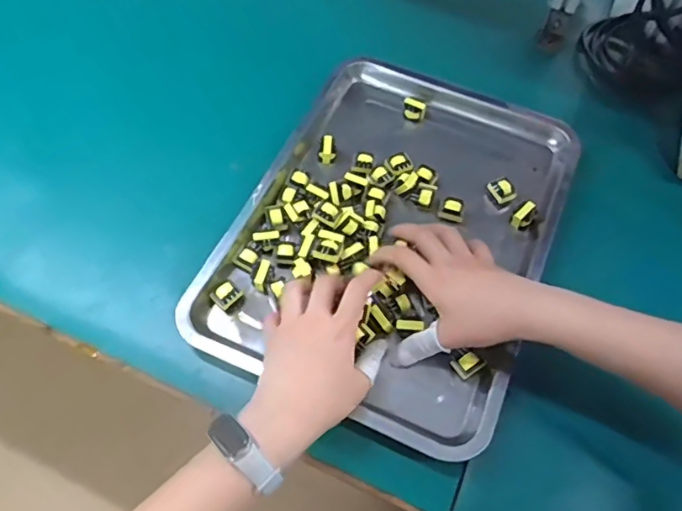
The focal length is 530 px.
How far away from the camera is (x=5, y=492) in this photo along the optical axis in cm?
108.8

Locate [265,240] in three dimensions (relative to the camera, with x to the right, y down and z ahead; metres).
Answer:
(-0.074, -0.015, 0.526)

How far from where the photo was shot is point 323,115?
0.601 meters

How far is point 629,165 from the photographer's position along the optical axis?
57.3 cm

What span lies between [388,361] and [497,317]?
0.115m

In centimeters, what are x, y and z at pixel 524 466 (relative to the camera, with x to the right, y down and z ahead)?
(15.5, 17.8, 44.5)

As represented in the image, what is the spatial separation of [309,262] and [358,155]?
0.463 feet

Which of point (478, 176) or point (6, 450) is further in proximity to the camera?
point (6, 450)

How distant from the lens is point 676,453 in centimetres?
43.7

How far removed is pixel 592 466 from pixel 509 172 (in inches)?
12.20

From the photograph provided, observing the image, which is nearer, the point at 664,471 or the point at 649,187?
the point at 664,471

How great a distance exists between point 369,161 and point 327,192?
0.198 feet

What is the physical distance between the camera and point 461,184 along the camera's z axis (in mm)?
603

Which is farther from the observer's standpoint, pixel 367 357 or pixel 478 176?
pixel 478 176

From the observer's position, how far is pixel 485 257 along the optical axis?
1.588 ft

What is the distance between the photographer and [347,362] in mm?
426

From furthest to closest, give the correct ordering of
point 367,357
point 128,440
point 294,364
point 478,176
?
point 128,440 → point 478,176 → point 367,357 → point 294,364

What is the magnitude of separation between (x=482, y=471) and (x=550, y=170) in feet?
1.084

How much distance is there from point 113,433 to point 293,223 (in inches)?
28.73

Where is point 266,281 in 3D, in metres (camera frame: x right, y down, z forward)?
(-0.070, 0.025, 0.507)

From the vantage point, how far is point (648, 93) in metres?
0.608

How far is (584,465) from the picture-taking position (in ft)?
1.464

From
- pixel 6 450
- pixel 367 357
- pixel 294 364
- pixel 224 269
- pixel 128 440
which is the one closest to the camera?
pixel 294 364
